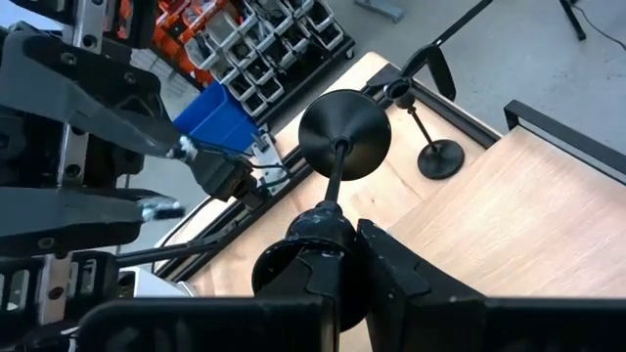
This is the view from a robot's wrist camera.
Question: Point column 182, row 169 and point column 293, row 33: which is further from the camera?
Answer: Point column 182, row 169 is more distant.

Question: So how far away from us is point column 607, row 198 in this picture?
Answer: It's about 22.6 centimeters away.

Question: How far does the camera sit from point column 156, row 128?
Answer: The camera is 12.1 centimeters from point column 156, row 128.

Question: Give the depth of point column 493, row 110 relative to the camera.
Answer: 142.6 centimeters.

